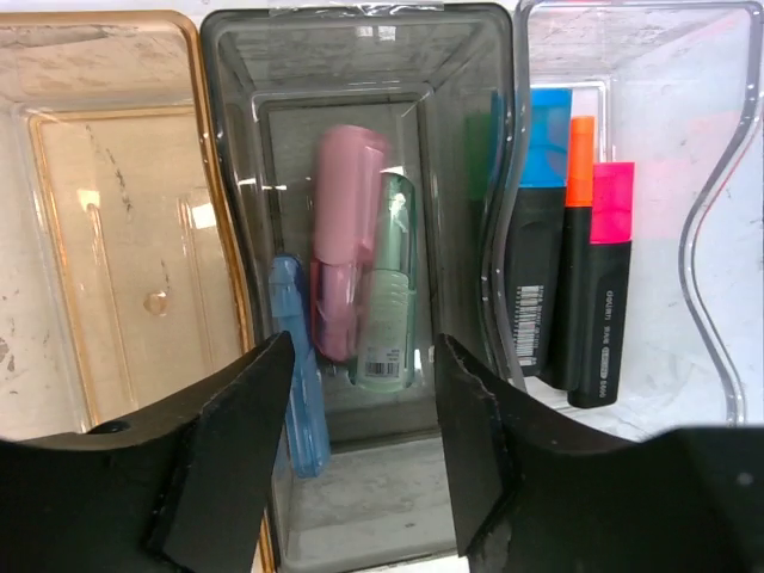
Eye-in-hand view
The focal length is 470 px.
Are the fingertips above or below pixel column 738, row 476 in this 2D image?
above
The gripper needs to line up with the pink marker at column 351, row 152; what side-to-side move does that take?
left: 0.5 centimetres
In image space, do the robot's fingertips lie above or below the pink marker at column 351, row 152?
below
